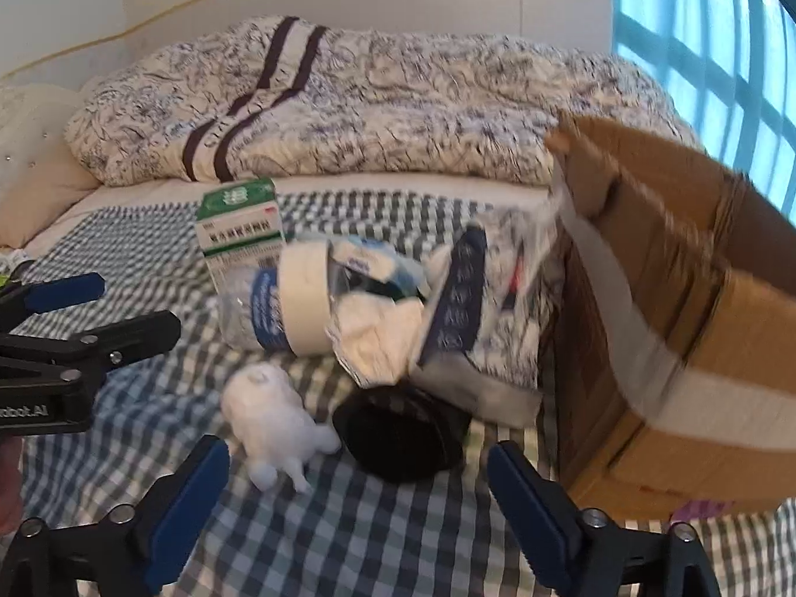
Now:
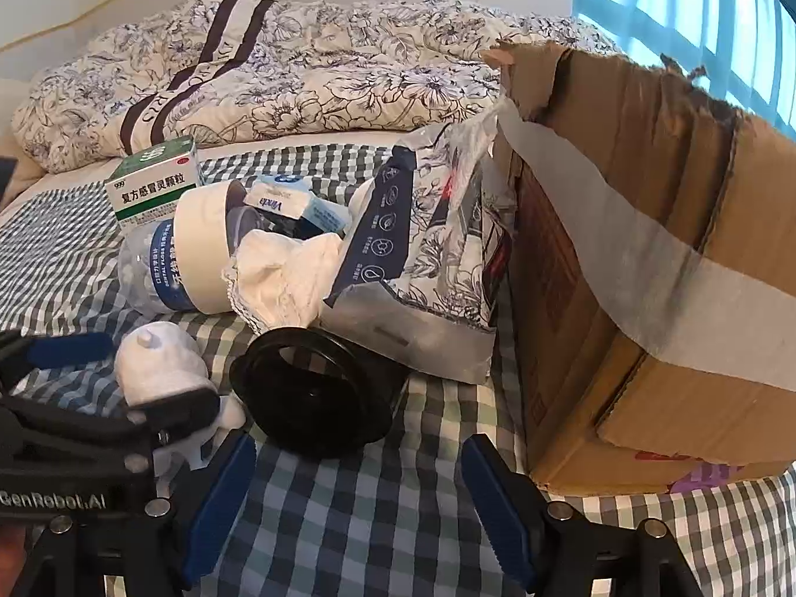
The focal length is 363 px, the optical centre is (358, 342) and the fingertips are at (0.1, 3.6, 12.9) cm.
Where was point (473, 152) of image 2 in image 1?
[538, 251]
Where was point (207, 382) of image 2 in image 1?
[307, 415]
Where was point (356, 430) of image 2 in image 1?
[436, 464]
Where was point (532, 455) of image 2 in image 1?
[563, 485]
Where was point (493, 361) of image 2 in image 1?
[539, 412]
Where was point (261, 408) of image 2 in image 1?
[356, 441]
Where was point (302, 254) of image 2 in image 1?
[392, 316]
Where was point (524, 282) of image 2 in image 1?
[566, 346]
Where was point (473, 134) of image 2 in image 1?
[538, 232]
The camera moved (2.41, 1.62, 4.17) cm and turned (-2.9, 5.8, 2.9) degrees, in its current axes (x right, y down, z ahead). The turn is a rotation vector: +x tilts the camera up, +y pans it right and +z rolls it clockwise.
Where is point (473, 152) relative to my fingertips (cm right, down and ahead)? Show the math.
In image 1: (538, 251)
Lens distortion: too large to triangulate
Depth by eye ≈ 11.5 cm
Right of the camera ≈ 4.2 cm
Down from the camera ≈ -6.9 cm
From the fingertips = (right, down, depth) - fingertips = (4.2, -6.9, 11.5) - (0.1, 3.6, 12.9) = (4.1, -10.5, -1.4) cm
Would the fingertips close on that exact spot? no
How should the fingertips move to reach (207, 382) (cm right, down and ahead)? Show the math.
In image 1: (307, 415)
Lens distortion: too large to triangulate
Depth by eye ≈ 15.1 cm
Right of the camera ≈ -6.7 cm
Down from the camera ≈ 1.8 cm
From the fingertips = (right, down, depth) - fingertips = (-6.7, 1.8, 15.1) - (0.1, 3.6, 12.9) = (-6.8, -1.8, 2.2) cm
Would the fingertips close on that exact spot? no
